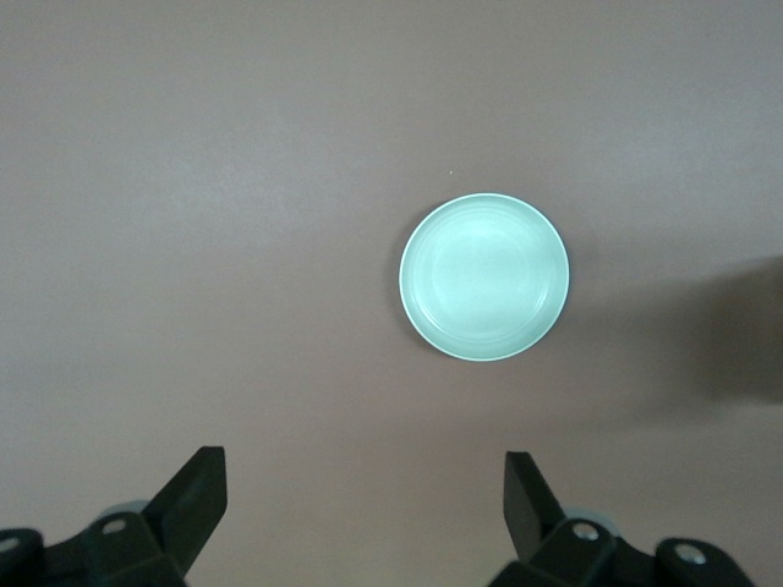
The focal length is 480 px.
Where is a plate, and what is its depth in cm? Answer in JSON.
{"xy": [485, 259], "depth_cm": 54.2}
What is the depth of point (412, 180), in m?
0.534
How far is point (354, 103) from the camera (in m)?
0.520
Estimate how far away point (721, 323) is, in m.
0.540
